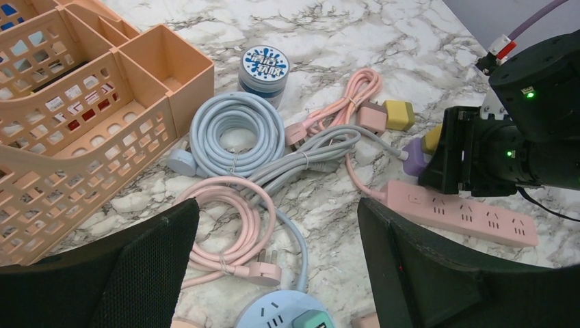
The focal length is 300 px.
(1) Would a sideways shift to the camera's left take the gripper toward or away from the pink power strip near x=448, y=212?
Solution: Away from
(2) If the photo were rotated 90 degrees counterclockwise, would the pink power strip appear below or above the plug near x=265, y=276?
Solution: Above
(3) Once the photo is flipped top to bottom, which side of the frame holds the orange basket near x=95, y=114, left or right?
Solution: Left
